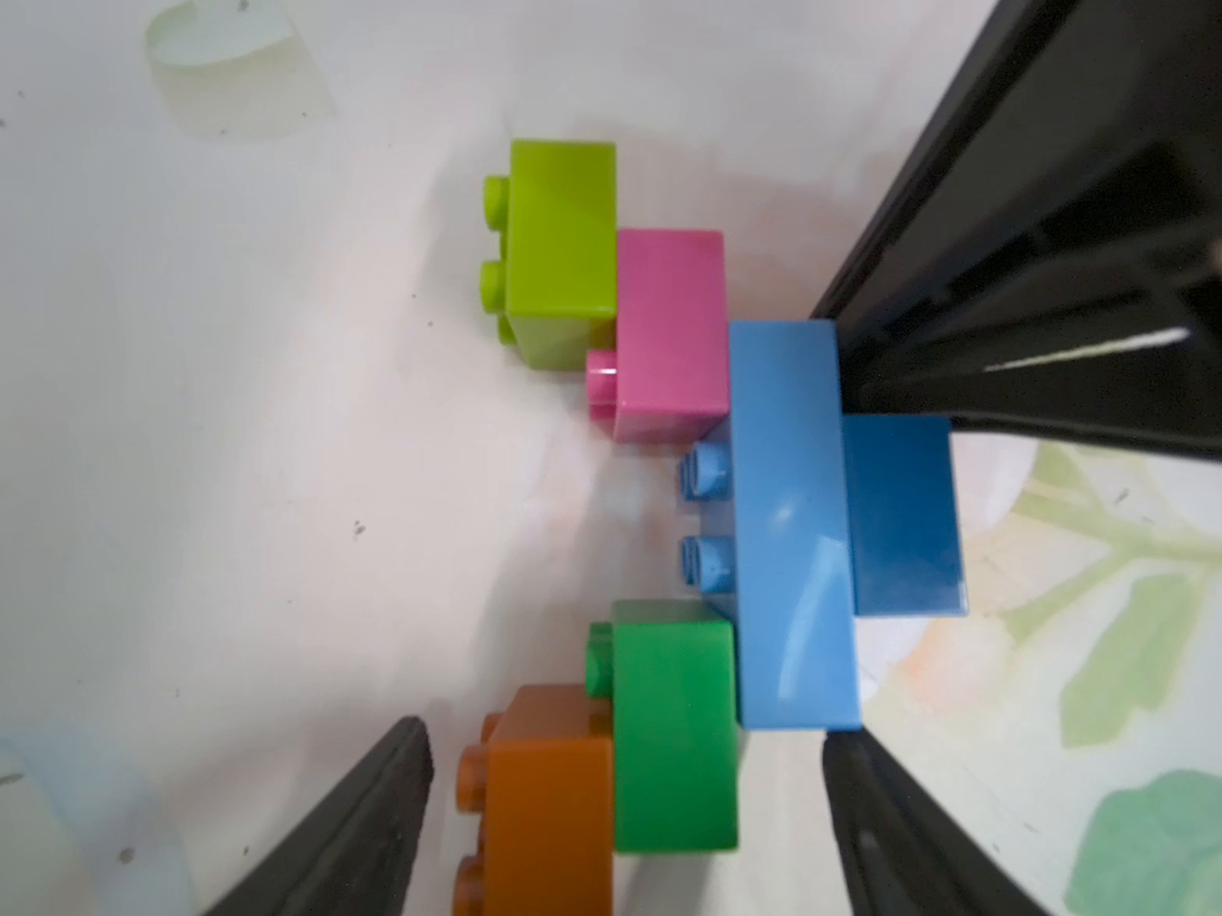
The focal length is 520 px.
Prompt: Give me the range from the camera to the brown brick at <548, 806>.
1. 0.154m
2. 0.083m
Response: 2.

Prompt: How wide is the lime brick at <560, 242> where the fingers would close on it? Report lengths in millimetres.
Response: 22mm

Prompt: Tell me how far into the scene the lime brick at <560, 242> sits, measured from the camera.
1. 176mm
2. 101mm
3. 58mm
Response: 2.

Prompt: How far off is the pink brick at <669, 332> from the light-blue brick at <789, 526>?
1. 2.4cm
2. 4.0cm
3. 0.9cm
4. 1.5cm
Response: 2.

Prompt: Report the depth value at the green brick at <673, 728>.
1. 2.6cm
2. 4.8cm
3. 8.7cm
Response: 3.

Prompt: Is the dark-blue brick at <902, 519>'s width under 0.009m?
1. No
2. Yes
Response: 1.

